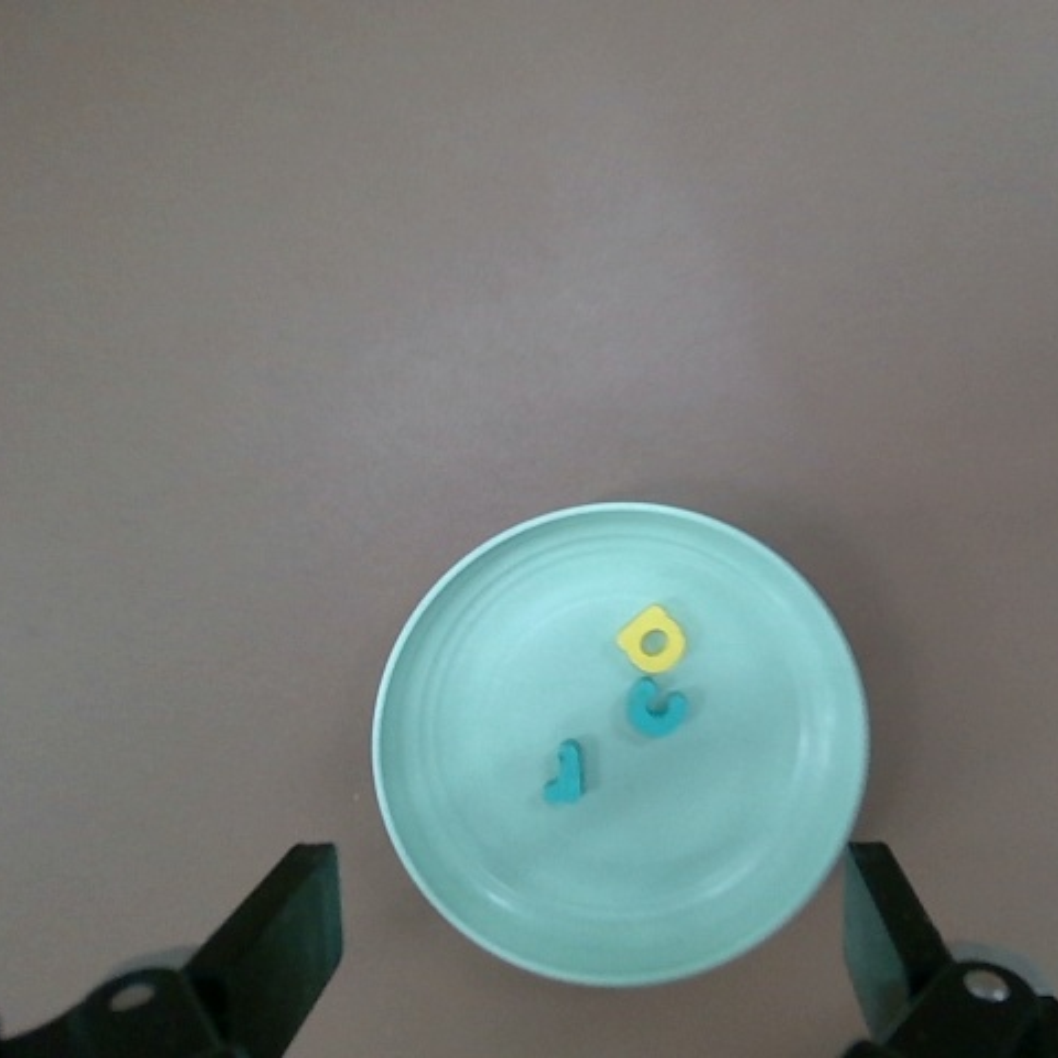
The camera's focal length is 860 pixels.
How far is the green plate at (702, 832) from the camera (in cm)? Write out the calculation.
Actual size ≈ 19.7 cm
Opposite edges: (373, 743), (867, 743)
Size in pixels = 867 - 373 = 494 px
Distance from the camera = focal length × actual size / size in pixels = 860 × 19.7 / 494 = 34.3 cm
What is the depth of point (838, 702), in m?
0.355
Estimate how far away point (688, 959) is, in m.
0.346
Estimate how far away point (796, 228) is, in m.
0.360
